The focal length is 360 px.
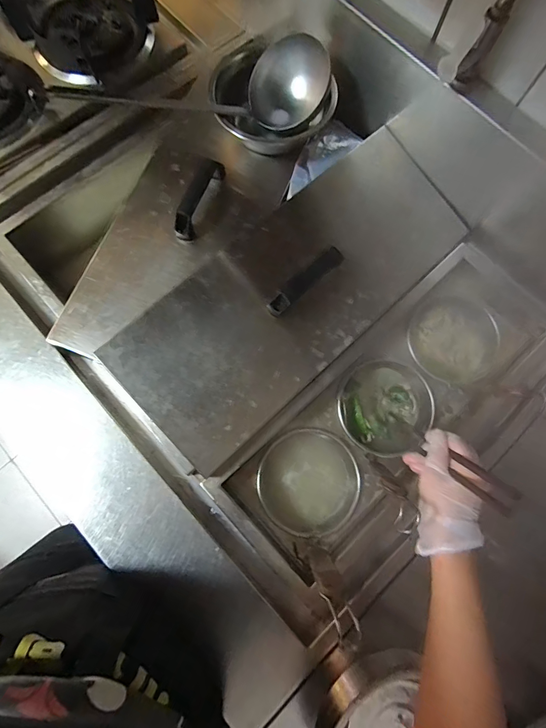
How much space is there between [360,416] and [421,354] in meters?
0.158

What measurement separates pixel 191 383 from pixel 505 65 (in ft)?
1.896

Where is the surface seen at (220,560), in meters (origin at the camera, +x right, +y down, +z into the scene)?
(-0.070, 0.262, 0.485)

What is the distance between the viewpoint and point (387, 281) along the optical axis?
1.849 ft

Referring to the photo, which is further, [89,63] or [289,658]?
[89,63]

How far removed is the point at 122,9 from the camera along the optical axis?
0.647m

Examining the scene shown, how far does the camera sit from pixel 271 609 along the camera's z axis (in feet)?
1.577

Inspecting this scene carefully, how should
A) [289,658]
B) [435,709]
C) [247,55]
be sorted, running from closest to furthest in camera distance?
[435,709], [289,658], [247,55]

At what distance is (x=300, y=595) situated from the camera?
48.5cm

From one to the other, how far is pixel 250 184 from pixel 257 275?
0.611 feet

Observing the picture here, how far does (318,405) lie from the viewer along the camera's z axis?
572 mm

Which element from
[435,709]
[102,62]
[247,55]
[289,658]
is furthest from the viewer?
[102,62]

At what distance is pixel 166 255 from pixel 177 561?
0.434 meters

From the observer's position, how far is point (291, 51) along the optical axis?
55.4cm

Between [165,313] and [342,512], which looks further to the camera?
[342,512]

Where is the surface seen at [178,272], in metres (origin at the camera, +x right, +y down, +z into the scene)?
(-0.148, -0.143, 0.568)

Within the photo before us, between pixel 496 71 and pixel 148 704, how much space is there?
2.534 ft

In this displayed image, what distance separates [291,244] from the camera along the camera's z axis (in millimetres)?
539

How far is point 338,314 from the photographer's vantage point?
54.4cm

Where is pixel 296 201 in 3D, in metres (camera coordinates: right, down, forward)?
(0.035, -0.248, 0.555)

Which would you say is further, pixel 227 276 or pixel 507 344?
pixel 507 344

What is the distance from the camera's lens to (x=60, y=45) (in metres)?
0.668

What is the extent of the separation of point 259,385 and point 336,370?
0.402 feet
